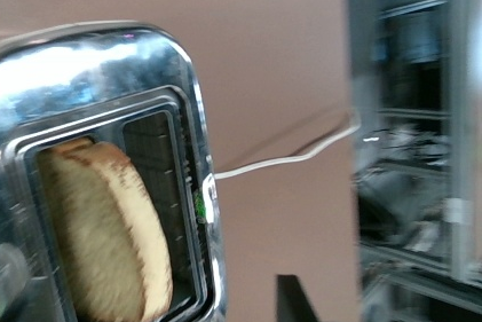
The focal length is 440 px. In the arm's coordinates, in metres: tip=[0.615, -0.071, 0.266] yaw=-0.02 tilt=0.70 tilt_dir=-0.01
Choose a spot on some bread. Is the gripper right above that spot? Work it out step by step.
Bread: at (113, 249)
Spot straight below the gripper: (56, 226)
Offset right in the picture ≈ 0.016 m
Offset up in the picture ≈ -0.008 m
Picture right, in the arm's axes = (cos(yaw), sin(yaw)) = (cos(-0.02), sin(-0.02)) = (1.000, -0.020)
Picture up, in the arm's axes = (-sin(yaw), cos(yaw)) = (0.020, 1.000)
Move = offset right × picture right + offset up × picture up = 0.016 × (1.000, -0.020) + (-0.008) × (0.020, 1.000) = (0.016, -0.008) m
New position = tip + move = (0.615, -0.071) + (0.016, -0.008) = (0.631, -0.079) m
Length of the move = √(0.016² + (-0.008)²) = 0.018 m
Lined up (within 0.02 m)? 0.018 < 0.02, so yes
